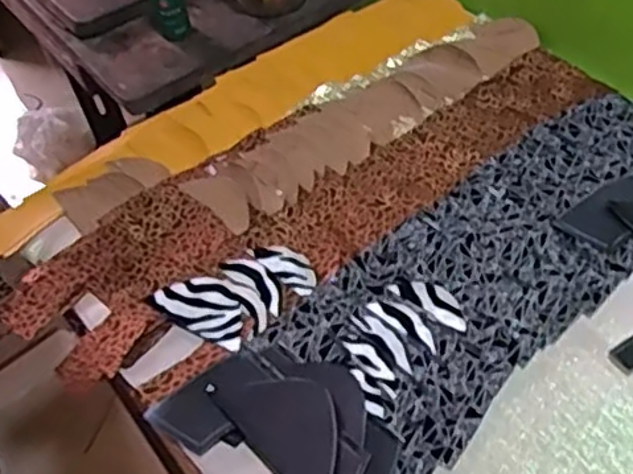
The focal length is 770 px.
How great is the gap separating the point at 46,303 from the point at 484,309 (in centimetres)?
42.1

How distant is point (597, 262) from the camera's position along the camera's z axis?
70.4 cm

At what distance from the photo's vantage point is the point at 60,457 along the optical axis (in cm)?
155.0

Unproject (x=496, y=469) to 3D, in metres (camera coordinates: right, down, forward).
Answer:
(0.142, 0.180, 0.611)

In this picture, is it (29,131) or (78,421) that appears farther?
(29,131)

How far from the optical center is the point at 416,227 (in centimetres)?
75.9

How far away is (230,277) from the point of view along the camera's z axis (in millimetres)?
762

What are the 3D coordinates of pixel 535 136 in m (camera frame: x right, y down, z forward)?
(0.241, -0.110, 0.815)

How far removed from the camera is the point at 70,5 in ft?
4.13

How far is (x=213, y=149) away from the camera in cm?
87.7

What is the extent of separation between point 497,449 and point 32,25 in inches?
39.97

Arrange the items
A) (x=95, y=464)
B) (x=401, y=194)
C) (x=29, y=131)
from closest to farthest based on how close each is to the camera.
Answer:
1. (x=401, y=194)
2. (x=95, y=464)
3. (x=29, y=131)

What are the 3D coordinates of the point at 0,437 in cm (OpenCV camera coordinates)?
(-59.6, 37.6, 157.9)

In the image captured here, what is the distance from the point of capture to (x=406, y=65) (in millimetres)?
926

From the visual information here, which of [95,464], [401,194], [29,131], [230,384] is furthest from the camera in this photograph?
[29,131]

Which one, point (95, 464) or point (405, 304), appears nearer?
point (405, 304)

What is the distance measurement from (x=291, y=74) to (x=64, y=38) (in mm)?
397

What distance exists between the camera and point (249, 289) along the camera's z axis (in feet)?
2.46

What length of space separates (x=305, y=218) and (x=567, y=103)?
33.1cm

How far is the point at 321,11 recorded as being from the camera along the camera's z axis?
1093mm

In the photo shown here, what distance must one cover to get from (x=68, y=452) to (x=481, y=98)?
43.31 inches

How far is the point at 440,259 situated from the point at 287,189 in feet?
0.63

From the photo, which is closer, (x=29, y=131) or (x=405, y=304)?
(x=405, y=304)
